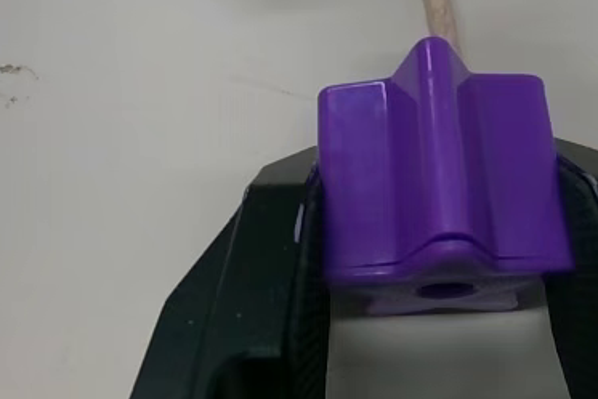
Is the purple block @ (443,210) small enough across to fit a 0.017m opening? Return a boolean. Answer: false
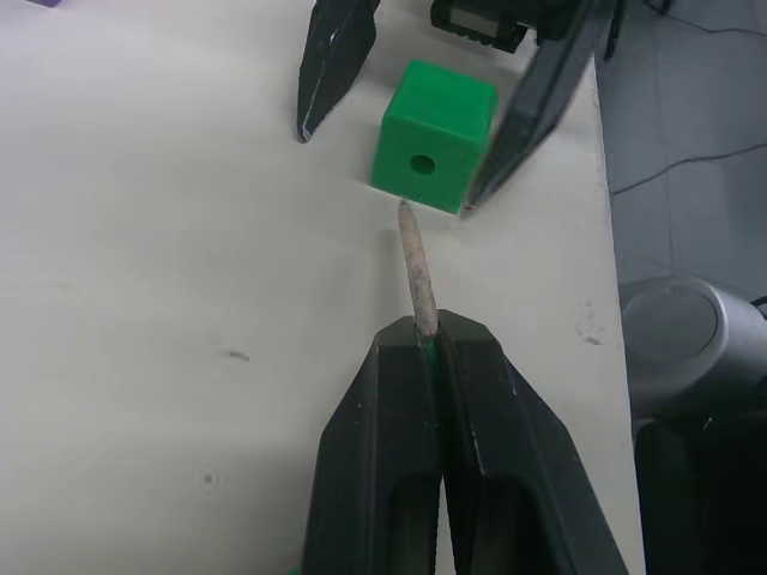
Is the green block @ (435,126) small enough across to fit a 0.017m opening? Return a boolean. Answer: false
